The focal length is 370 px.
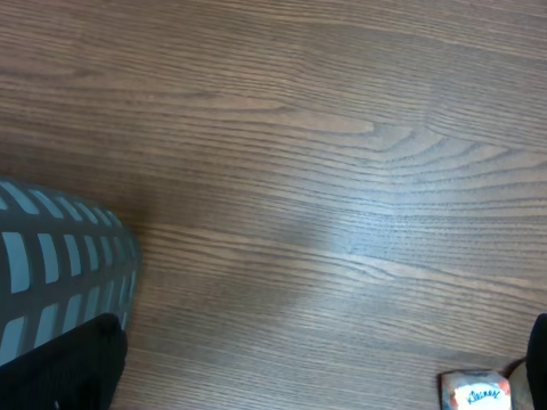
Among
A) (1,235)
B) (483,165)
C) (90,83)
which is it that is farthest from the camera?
(90,83)

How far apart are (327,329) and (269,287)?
0.211 ft

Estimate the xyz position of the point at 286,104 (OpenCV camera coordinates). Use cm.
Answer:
(1.3, -9.2, 34.0)

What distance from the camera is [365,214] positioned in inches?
13.06

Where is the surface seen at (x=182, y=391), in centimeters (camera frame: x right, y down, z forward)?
(-7.9, 16.5, 33.3)

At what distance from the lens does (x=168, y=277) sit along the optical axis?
13.33 inches

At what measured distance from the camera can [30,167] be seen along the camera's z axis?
0.349 m

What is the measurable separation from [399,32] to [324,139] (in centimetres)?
12.6

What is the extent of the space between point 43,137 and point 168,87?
11.9cm

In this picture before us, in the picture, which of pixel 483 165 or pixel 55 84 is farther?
pixel 55 84

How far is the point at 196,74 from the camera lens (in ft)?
1.134

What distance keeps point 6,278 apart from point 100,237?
0.087 metres

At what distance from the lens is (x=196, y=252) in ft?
1.109

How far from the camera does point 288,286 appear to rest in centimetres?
33.2

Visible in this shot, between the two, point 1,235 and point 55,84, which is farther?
point 55,84

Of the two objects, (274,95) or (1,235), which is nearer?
(1,235)

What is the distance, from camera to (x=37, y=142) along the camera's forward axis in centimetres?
35.0

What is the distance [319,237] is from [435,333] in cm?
13.8

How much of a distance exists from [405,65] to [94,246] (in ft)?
0.974

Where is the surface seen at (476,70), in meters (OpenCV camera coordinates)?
(0.193, -0.128, 0.333)

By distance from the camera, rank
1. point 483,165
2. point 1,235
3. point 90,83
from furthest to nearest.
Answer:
point 90,83
point 483,165
point 1,235

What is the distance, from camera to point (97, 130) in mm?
348

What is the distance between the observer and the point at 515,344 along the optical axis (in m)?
0.319
